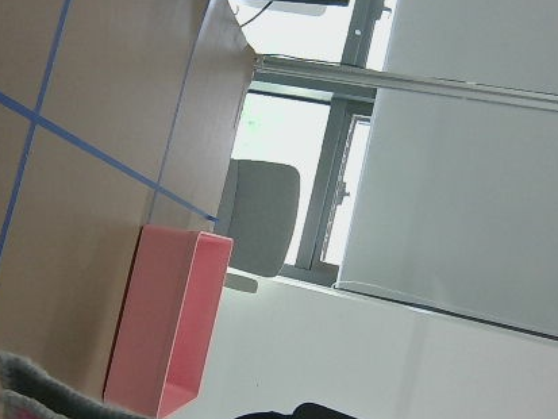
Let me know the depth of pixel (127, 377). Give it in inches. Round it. 39 inches
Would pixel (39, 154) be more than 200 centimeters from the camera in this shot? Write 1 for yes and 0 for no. 0
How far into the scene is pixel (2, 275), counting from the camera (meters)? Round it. 0.66 meters
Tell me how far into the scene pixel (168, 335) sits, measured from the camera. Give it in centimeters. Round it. 99 centimeters
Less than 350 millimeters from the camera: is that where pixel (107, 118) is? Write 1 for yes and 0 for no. 0
